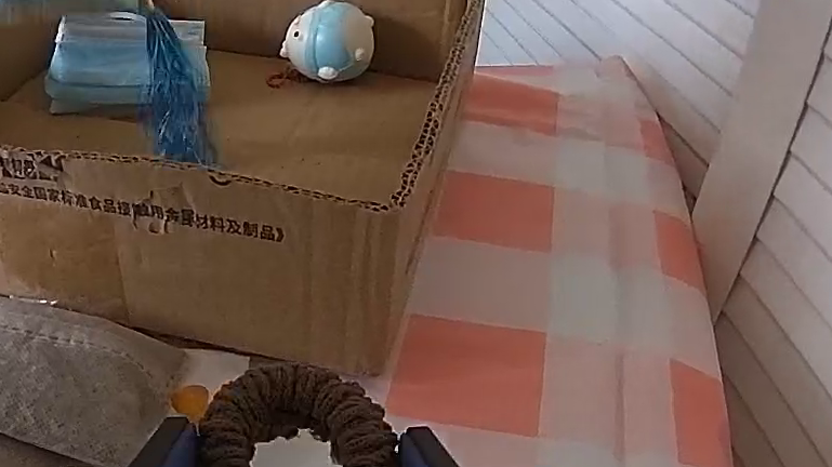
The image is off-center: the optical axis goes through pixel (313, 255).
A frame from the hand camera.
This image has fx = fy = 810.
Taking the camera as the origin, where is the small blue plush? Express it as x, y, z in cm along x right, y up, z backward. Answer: (1.6, 11.6, -42.7)
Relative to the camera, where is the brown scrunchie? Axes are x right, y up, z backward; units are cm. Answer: (-0.4, -2.6, -14.5)
